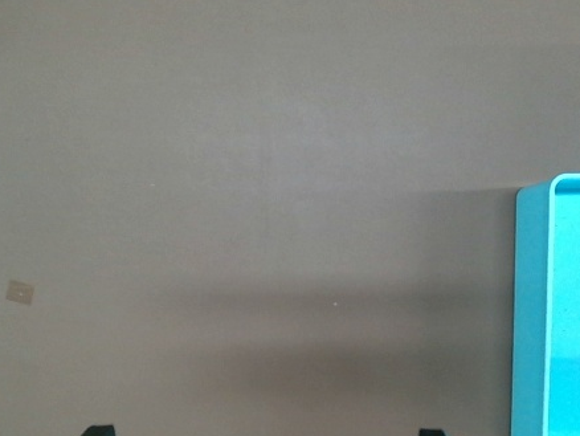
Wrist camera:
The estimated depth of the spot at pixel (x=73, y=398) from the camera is 57.6 cm.
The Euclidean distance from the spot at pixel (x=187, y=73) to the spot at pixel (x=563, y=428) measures 57.1 cm.
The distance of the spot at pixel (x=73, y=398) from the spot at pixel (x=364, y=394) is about 33.1 cm.
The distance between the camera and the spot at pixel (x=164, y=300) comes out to 56.8 cm.
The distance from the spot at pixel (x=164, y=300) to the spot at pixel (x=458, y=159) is 35.6 cm.
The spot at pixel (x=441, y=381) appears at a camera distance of 55.6 cm.
